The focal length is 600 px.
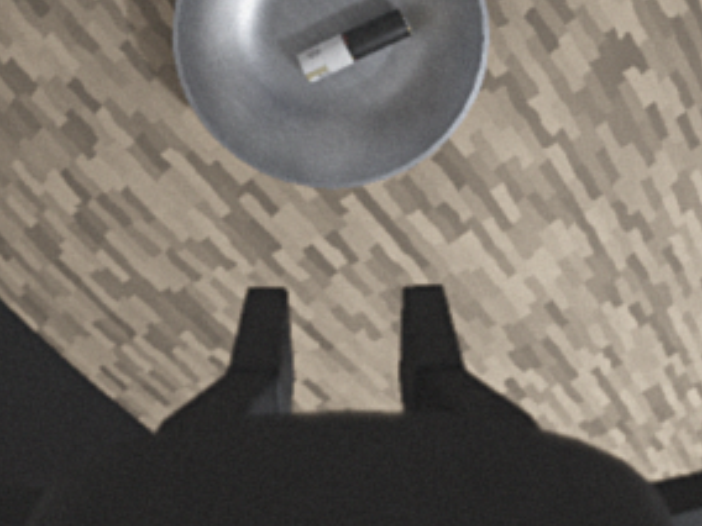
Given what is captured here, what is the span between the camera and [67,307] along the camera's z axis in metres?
0.450

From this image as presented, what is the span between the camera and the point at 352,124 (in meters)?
0.357

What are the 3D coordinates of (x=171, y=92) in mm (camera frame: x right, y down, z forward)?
(-115, -107, 358)

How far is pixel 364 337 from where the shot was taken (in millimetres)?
459

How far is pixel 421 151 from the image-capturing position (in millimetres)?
337

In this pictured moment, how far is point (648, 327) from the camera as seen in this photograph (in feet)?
1.509

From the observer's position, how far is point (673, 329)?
0.463 m

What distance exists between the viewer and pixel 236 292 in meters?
0.438

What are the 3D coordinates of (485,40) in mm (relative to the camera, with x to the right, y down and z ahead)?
(73, -118, 300)

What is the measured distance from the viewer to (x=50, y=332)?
0.465 metres

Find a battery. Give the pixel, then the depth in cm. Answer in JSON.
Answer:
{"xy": [354, 45], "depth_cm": 32.1}

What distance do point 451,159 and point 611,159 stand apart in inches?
4.51
